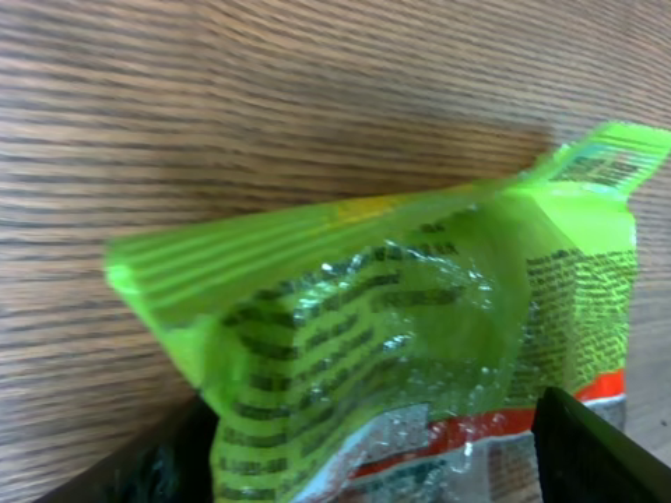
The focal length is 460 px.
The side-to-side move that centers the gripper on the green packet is 0.009 m to the left.
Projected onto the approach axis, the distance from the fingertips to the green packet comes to 0.008 m.
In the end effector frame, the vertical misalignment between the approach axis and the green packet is 0.019 m up.
